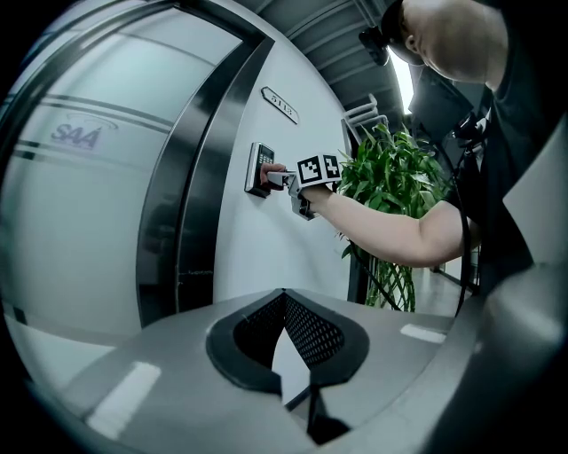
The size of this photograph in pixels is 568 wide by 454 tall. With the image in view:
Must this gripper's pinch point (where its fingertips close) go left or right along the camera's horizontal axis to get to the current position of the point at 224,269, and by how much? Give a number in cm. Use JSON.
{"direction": "left", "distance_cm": 17.1}

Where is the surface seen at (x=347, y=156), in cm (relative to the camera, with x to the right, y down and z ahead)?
(37.7, -41.8, 71.0)

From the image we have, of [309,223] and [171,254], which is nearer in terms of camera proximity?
[171,254]

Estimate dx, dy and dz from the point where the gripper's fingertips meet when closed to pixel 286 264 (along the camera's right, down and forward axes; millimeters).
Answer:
(-2, 96, 389)

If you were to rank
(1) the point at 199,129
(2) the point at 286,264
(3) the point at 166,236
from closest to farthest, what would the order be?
1. (3) the point at 166,236
2. (1) the point at 199,129
3. (2) the point at 286,264

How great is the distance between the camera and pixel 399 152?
0.453 metres

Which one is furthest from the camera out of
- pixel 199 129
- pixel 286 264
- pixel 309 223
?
pixel 309 223

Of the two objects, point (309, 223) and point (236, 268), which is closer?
point (236, 268)

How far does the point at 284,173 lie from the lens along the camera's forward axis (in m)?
0.336

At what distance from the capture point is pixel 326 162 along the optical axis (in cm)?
25.7

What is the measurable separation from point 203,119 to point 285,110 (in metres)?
0.451

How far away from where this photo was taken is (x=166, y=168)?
10.10 inches

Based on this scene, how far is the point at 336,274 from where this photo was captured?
830 millimetres

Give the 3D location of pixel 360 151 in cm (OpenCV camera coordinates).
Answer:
(42.2, -41.6, 63.0)

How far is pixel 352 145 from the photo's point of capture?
139.6 cm

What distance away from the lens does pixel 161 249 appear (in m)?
0.241

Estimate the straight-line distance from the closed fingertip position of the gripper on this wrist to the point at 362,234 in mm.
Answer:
225

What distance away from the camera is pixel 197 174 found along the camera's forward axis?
270 mm

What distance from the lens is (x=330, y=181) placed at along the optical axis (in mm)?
267

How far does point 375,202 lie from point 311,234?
319mm

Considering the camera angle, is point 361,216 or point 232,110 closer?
point 361,216

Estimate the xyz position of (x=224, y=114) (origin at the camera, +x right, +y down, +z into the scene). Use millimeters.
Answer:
(-179, -333, 314)

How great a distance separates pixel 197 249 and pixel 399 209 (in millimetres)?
654

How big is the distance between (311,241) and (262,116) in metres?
0.604

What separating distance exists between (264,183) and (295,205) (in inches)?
4.64

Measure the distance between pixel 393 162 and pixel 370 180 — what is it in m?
0.163

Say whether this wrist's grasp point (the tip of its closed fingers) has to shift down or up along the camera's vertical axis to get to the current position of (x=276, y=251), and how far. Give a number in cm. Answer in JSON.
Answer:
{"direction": "down", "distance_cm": 3.8}
